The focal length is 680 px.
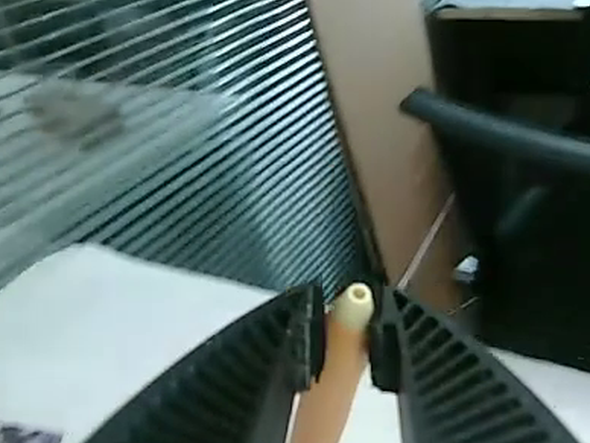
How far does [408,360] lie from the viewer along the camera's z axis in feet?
0.361

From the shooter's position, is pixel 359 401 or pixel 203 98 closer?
pixel 359 401

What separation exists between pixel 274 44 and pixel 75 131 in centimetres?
42.0

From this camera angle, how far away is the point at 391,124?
1.379 meters

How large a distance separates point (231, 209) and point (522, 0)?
2.807 ft

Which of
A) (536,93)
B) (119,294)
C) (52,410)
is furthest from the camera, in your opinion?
(536,93)

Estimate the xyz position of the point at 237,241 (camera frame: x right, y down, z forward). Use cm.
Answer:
(-9.6, 3.3, 119.3)

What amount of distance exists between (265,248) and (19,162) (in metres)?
0.497

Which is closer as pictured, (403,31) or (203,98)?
(203,98)

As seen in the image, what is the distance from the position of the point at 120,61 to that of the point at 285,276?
20.85 inches

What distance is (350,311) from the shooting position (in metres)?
0.133

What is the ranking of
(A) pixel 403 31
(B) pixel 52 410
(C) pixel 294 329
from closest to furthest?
(C) pixel 294 329
(B) pixel 52 410
(A) pixel 403 31

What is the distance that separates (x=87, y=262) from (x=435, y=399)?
793 mm

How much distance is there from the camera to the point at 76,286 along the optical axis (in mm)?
806

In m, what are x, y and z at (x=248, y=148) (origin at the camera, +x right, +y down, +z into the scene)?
(-0.079, -0.125, 1.184)

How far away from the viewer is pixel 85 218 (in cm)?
94.7

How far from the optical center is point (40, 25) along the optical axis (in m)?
0.854

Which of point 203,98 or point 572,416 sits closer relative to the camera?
point 572,416

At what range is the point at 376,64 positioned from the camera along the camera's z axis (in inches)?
52.03

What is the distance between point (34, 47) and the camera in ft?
2.799

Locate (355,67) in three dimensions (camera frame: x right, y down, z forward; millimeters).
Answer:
(110, -285, 1254)

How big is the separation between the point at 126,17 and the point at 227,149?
275 mm

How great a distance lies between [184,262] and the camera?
1.100 m
